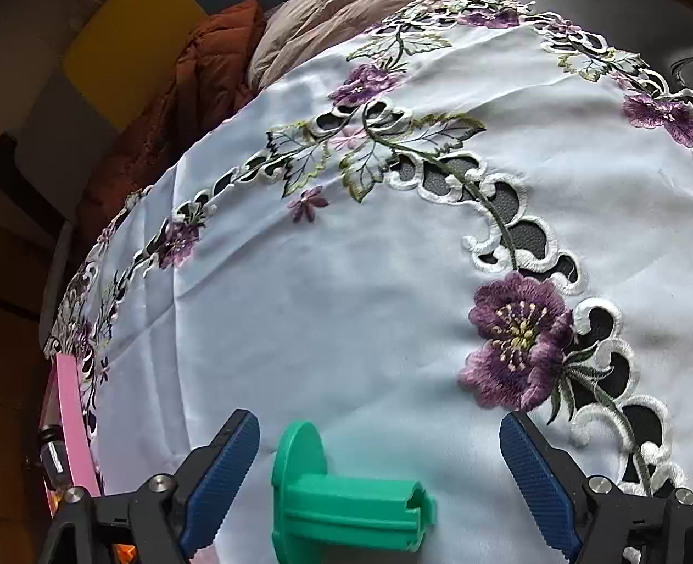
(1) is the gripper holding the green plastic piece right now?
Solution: no, it's not gripped
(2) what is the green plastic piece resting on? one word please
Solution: tablecloth
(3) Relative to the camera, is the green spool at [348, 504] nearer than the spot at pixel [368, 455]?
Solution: Yes
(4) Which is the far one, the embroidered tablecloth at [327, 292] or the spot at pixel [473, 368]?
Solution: The embroidered tablecloth at [327, 292]
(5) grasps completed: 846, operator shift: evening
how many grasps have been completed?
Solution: 846 grasps
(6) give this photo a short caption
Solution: green spool on a floral embroidered tablecloth
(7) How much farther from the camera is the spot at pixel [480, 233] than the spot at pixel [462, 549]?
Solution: 5.6 cm
